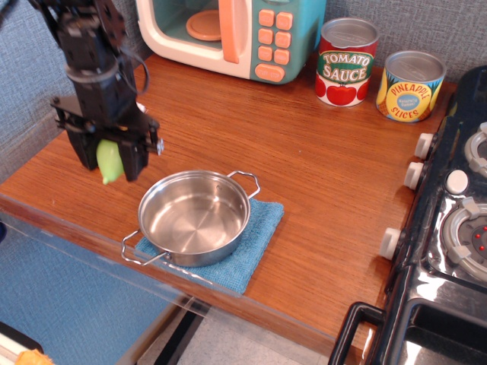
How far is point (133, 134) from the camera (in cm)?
38.8
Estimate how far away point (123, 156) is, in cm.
39.8
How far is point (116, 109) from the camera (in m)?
0.384
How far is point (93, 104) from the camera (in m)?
0.371
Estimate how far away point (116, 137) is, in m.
0.399
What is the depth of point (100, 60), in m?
0.343
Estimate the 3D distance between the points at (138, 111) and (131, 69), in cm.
3.5
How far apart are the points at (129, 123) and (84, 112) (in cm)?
3.9
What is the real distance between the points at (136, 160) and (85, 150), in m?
0.054
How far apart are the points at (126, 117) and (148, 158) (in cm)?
5.3
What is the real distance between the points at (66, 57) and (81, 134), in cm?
8.0
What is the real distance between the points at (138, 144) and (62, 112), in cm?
7.8
